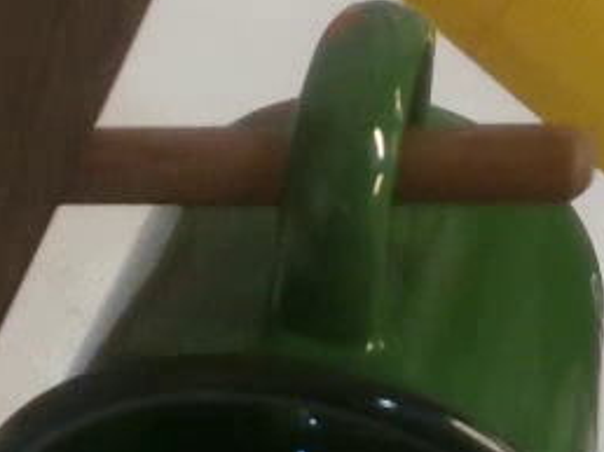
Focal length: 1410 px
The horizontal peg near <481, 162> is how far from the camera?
15.6 centimeters.
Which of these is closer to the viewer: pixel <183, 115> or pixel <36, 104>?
Pixel <36, 104>.
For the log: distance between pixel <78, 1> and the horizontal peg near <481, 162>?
4.8 centimeters.
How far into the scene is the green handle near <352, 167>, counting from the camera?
15.1 centimeters.
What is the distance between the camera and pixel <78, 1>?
13.4 centimeters.
